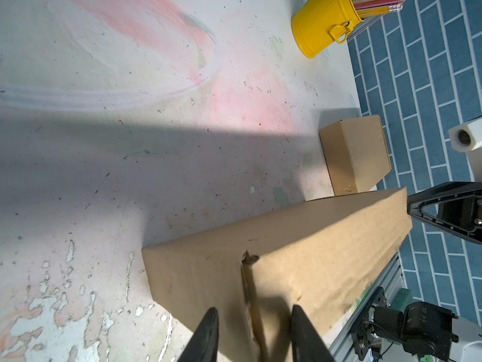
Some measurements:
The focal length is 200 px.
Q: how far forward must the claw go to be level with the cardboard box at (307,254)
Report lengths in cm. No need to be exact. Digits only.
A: 2
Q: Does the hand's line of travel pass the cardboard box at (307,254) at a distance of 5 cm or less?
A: yep
